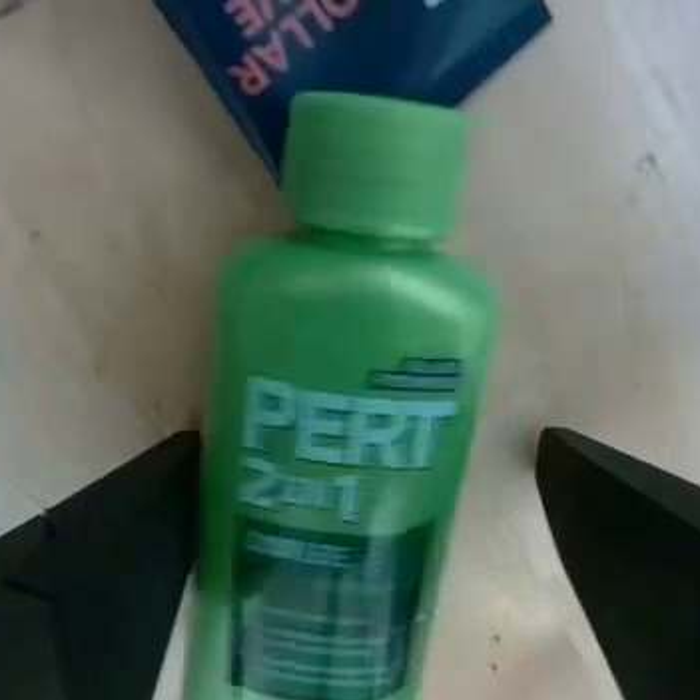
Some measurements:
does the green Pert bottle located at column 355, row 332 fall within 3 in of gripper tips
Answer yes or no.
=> yes
